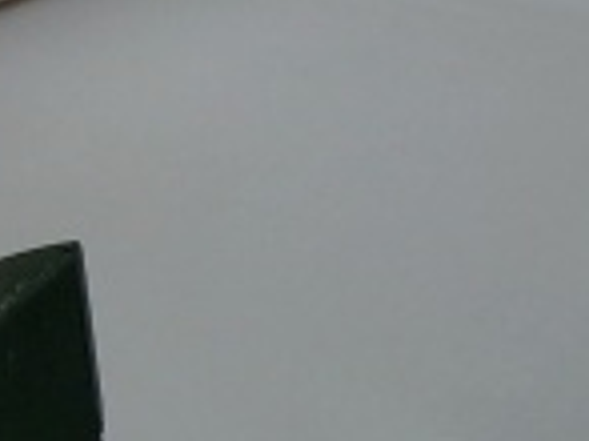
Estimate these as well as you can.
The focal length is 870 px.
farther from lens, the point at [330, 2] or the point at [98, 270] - the point at [330, 2]
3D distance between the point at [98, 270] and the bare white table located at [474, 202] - 11 centimetres
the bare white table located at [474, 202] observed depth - 25 centimetres
